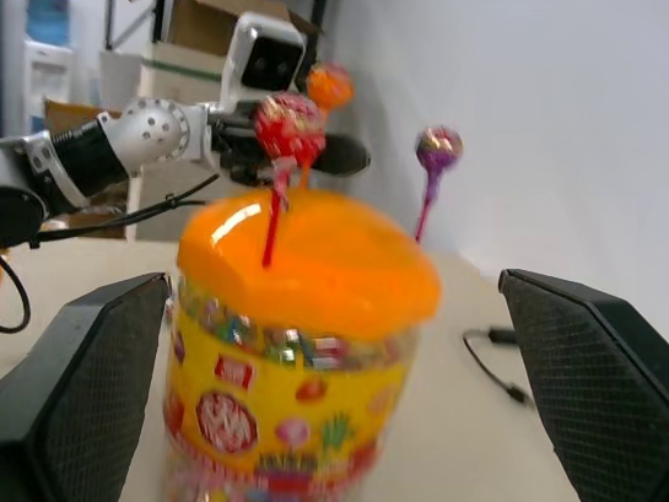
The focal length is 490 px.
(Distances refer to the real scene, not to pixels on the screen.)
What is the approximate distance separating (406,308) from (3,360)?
0.41 meters

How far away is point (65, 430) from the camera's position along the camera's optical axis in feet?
0.19

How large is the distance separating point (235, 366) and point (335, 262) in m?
0.07

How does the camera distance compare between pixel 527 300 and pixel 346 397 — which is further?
pixel 346 397

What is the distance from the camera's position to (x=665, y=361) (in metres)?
0.07

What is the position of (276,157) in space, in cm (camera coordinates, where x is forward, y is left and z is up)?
(20.5, 2.5, 4.0)

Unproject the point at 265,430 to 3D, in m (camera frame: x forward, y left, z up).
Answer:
(0.240, 0.035, -0.090)

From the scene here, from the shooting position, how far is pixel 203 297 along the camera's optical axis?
23.8 centimetres

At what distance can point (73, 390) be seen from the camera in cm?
6.1

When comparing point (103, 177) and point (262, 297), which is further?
point (103, 177)

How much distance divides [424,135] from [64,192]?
0.28m

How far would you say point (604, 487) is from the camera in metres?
0.07

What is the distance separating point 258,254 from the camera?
22.5 cm

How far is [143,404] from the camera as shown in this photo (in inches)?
3.33

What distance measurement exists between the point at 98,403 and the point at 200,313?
175 mm

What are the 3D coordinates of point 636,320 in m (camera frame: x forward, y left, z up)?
(0.073, -0.045, -0.010)

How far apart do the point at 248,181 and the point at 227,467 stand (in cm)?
20.9

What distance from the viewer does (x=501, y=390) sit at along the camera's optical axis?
551mm

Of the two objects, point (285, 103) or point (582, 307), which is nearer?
point (582, 307)

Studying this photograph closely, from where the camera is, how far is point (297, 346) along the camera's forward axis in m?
0.23

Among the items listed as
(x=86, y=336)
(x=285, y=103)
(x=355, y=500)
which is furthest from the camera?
(x=355, y=500)

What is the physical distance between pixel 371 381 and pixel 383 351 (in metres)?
0.02

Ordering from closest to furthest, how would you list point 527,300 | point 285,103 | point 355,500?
point 527,300 < point 285,103 < point 355,500
